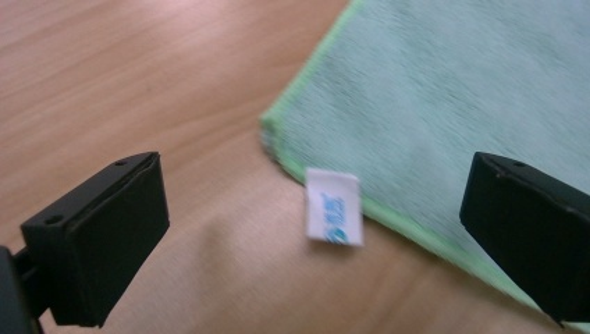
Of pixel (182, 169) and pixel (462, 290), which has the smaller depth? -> pixel (462, 290)
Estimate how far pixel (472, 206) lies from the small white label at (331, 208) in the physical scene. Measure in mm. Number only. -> 52
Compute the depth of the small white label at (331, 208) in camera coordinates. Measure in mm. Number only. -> 123
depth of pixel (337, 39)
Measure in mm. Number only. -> 162
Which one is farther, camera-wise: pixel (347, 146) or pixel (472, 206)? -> pixel (347, 146)
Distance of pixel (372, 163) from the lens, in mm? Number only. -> 133
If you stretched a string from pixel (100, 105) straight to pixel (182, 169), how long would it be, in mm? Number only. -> 58
